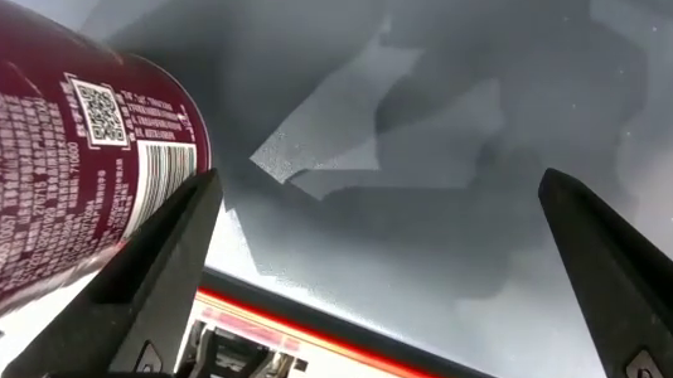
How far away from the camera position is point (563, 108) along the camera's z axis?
0.456 ft

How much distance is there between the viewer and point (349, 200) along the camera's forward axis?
0.145 metres

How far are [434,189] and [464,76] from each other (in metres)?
0.041

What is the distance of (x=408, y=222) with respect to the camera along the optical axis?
145 millimetres

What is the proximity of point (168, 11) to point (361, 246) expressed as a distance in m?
0.106

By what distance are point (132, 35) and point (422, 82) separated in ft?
0.338

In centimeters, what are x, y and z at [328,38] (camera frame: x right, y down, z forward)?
(-0.3, -5.2, 14.2)

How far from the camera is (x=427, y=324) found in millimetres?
149

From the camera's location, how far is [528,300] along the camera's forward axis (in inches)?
5.75

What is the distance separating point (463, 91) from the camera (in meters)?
0.141

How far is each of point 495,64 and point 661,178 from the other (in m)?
0.070

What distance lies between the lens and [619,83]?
5.39 inches

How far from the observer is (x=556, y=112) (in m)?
0.139

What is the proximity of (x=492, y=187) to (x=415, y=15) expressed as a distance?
0.214ft

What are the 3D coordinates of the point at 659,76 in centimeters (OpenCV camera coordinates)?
(11.1, -3.9, 13.6)

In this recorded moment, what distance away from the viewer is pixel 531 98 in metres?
0.139

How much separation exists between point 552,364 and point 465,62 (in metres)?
0.115

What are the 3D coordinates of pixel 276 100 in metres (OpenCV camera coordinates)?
(-0.021, -0.031, 0.144)
